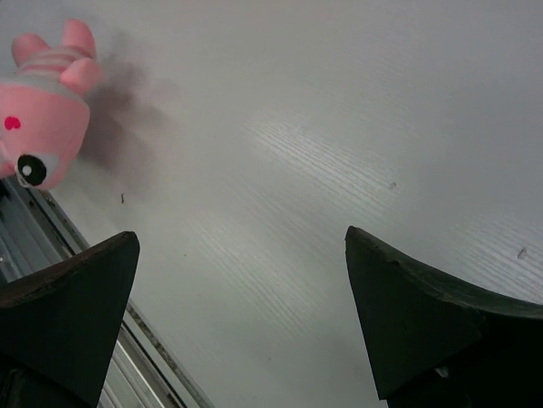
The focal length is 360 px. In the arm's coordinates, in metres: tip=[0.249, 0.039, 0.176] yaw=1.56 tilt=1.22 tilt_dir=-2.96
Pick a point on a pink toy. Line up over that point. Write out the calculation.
Pink toy: at (42, 111)
Where the gripper would land: (337, 267)
Error right in the image ≈ -0.234 m
Error up in the image ≈ 0.142 m
Image right, in the arm's axes = (cos(yaw), sin(yaw)) = (cos(1.56), sin(1.56)) = (0.011, 1.000)
Image up, in the arm's axes = (-sin(yaw), cos(yaw)) = (-1.000, 0.011)
Move = error right × image right + error up × image up = -0.234 × (0.011, 1.000) + 0.142 × (-1.000, 0.011) = (-0.145, -0.232) m
New position = tip + move = (0.249, 0.039) + (-0.145, -0.232) = (0.104, -0.193) m
Distance to move = √((-0.145)² + (-0.232)²) = 0.274 m
Lined up to begin with (within 0.02 m)? 0.274 ≥ 0.02, so no
